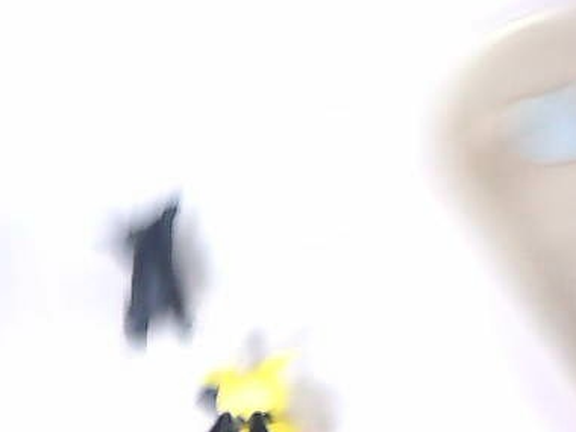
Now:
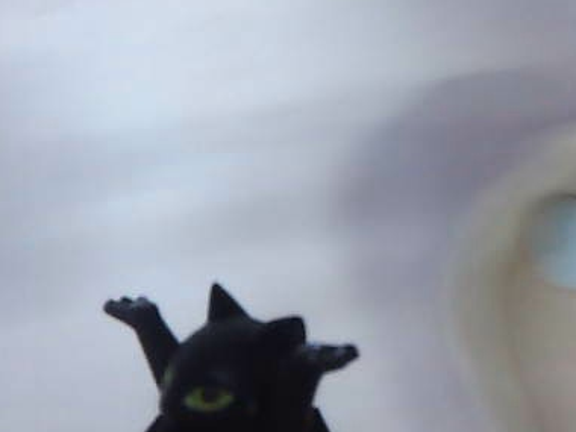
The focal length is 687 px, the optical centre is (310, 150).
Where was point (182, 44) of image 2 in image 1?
[215, 54]
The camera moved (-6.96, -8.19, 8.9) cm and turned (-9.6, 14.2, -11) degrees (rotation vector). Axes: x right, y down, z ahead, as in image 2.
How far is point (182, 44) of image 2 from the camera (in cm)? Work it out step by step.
In image 1: (215, 54)
Lens distortion: small
With the camera's turn undone = (215, 54) rotated by (9.6, -14.2, 11) degrees = (59, -114)
Parallax in y = -114 − 44 = -158 px
Pixels from centre = -114 − 150 = -264 px
Depth = (focal length × move down − pixels from centre × move ahead) / parallax = (687 × (-8.19) − (-264) × 8.9) / (-158) = (-5626.53 − (-2349.6)) / (-158) = -3276.93 / (-158) = 20.7 cm
